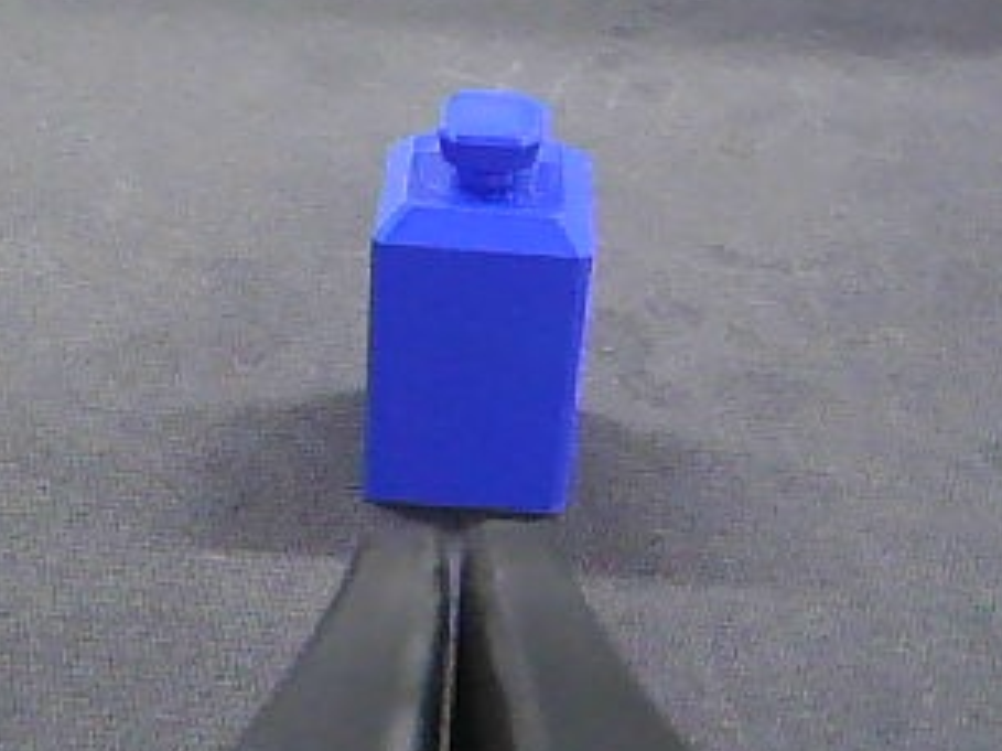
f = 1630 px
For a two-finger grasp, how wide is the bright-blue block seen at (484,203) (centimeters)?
roughly 4.5 cm
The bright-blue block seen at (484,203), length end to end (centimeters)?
roughly 9.4 cm
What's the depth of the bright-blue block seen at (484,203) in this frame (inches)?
roughly 13.5 in
